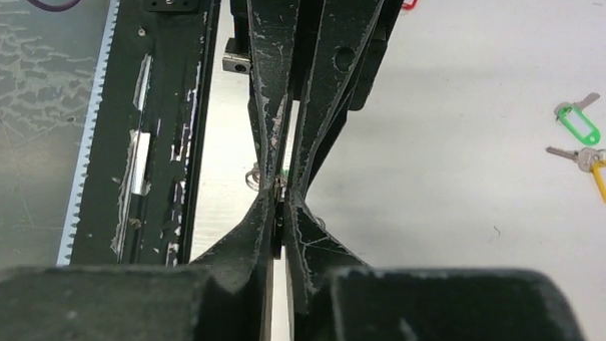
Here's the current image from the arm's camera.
<question>Relative to the gripper, is the yellow-tagged key at <598, 168> positioned on the left or the right in this image?</question>
<answer>right</answer>
<question>In camera-relative terms, what left/right, up/down and forward/back movement carries the yellow-tagged key at <598, 168> to the position of the green-tagged key at <569, 113>? (Unit: inches)</question>
<answer>0.7 to the left, 2.3 up and 0.7 forward</answer>
